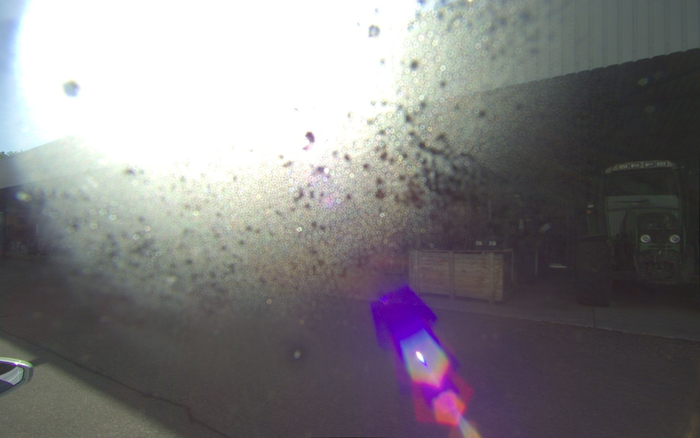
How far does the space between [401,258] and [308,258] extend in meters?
3.11

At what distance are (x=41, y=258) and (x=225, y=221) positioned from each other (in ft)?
43.3

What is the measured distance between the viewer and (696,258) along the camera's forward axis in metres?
5.95

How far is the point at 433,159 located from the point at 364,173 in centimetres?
474

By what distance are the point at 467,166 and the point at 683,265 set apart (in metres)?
11.4

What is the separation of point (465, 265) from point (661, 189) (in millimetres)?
4636

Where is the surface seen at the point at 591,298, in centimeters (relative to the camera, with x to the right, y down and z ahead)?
(461, 134, 683)

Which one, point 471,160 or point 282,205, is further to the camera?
point 471,160

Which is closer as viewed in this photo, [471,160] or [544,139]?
[544,139]

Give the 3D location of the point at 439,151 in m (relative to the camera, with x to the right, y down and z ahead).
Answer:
(3.85, -3.06, 15.40)

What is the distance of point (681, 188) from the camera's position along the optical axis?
296 inches

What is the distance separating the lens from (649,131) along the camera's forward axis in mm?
11874

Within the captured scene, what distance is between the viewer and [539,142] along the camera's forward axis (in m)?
13.5

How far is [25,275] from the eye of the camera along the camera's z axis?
11.3 meters

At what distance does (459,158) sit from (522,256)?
7.35m

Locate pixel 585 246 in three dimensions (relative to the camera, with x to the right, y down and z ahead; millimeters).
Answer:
(4670, 388, 7102)

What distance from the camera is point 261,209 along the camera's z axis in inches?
463

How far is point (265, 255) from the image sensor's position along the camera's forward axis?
38.8ft

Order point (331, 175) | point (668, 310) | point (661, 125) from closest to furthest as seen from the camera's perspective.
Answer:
1. point (668, 310)
2. point (661, 125)
3. point (331, 175)

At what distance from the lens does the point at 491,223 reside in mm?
10215

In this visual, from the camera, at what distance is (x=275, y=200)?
12.1m

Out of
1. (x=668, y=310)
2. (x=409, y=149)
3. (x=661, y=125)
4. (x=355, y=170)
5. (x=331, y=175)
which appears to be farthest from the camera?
(x=331, y=175)

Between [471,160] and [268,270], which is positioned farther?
[471,160]
